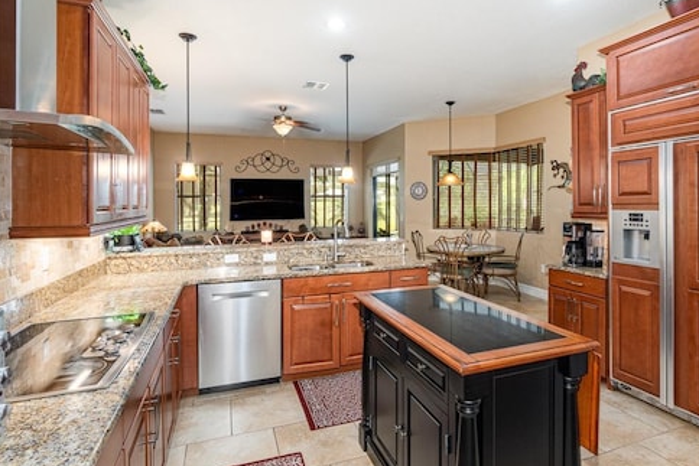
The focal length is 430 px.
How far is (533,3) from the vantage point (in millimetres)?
3209

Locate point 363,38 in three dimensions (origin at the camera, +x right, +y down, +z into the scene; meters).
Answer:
(0.14, -1.86, 4.04)

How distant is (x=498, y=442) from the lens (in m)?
1.52

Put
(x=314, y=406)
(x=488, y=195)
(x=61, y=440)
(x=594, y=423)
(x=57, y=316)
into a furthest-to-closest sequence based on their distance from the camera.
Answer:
(x=488, y=195) > (x=314, y=406) > (x=57, y=316) > (x=594, y=423) > (x=61, y=440)

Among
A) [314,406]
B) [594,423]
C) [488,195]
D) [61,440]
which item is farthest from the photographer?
[488,195]

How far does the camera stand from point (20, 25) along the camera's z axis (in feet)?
5.17

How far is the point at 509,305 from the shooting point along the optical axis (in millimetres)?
5842

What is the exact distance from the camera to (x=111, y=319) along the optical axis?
7.25 feet

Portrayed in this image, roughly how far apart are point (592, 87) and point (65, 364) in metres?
3.85

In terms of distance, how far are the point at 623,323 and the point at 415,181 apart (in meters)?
5.38

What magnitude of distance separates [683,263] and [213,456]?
10.2 feet

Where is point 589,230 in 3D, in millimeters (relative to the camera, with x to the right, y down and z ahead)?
(2216, -27, 3734)

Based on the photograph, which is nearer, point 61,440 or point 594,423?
point 61,440

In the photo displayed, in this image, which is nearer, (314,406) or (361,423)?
(361,423)

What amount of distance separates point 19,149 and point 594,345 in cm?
252

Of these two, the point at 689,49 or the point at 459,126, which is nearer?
the point at 689,49

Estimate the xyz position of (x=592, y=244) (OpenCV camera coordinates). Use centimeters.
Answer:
(222, 10, 370)

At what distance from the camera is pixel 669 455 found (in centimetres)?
232

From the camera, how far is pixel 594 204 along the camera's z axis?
3352 millimetres

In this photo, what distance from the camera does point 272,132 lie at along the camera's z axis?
9.41 m

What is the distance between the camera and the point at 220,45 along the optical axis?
4.31 m

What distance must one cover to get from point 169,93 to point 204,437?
16.3 ft

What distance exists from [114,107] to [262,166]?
7959 millimetres
